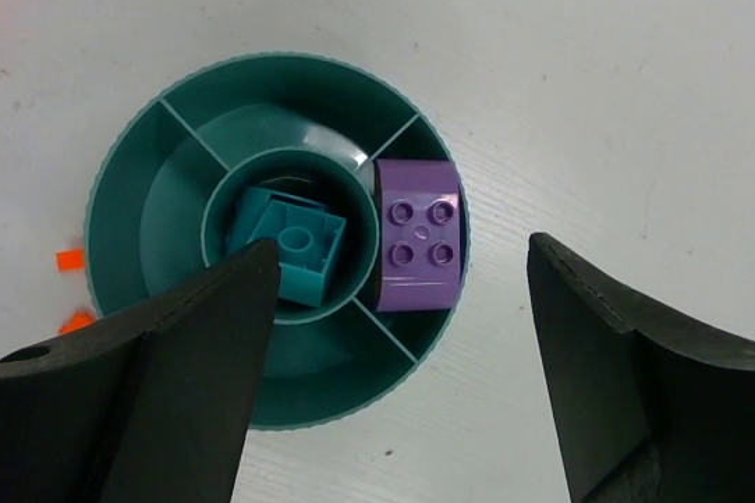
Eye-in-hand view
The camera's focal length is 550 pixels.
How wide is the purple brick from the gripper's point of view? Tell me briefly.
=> Roughly 3.1 centimetres.
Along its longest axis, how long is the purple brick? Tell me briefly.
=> 6.0 centimetres end to end.
